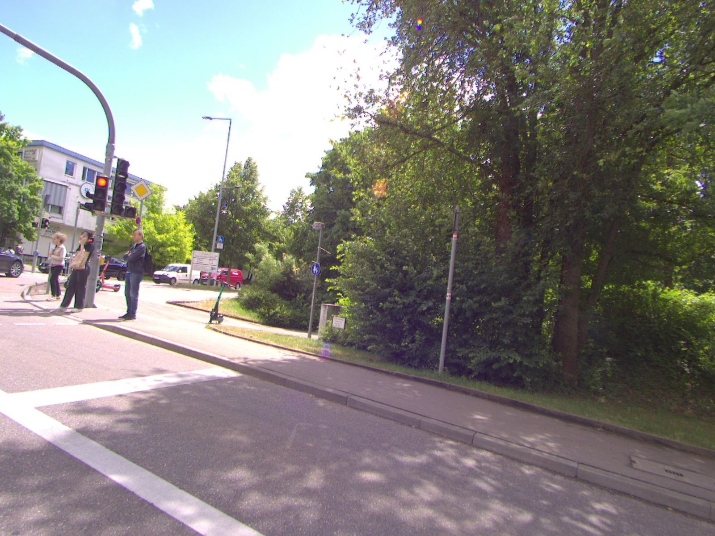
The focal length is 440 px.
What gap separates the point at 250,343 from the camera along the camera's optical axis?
29.5 ft

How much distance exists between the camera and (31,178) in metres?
34.0

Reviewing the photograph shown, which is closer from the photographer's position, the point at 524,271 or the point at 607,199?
the point at 607,199

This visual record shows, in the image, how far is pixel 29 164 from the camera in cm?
3840

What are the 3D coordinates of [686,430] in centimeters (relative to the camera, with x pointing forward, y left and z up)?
(681, -491, -234)

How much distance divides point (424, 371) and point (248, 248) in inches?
826

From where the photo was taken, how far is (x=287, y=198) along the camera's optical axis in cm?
3645

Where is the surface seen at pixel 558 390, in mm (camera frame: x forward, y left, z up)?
(8770, -3921, -2312)

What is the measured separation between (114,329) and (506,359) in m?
7.29

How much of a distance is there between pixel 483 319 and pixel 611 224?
389cm

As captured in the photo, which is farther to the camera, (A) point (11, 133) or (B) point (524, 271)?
(A) point (11, 133)

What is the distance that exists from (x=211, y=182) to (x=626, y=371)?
80.8 feet

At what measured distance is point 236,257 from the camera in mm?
27371

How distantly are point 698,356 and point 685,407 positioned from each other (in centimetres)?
185

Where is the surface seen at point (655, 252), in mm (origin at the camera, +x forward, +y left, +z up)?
(9139, -5936, 299)

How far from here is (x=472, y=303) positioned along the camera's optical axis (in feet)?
26.6

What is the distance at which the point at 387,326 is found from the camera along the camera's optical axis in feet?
30.6

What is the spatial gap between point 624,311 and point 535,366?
21.0 ft

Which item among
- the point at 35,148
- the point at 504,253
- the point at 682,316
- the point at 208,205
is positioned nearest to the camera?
the point at 504,253

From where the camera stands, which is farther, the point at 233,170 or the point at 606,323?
the point at 233,170

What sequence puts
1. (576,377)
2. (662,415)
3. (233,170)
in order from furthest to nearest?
(233,170) → (576,377) → (662,415)

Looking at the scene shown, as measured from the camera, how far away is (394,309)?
909 centimetres

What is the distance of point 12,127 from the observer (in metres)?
32.1
